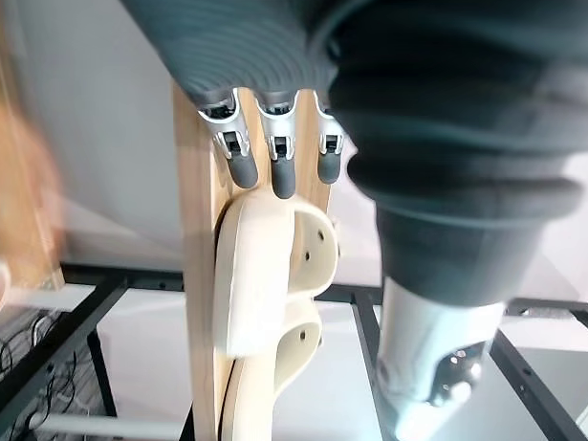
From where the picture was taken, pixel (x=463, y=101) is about 4.5 centimetres away.
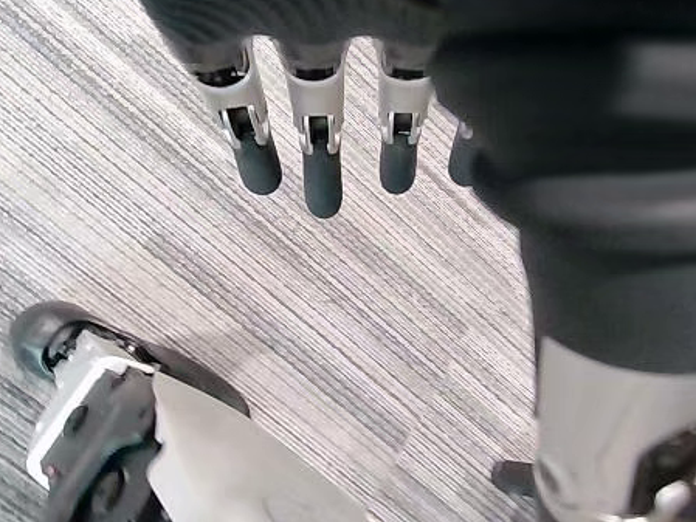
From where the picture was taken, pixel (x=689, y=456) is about 6.3 centimetres away.
